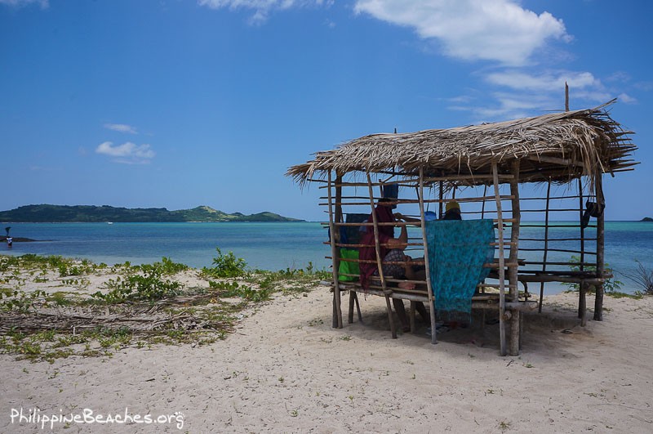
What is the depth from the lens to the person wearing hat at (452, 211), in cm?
627.0
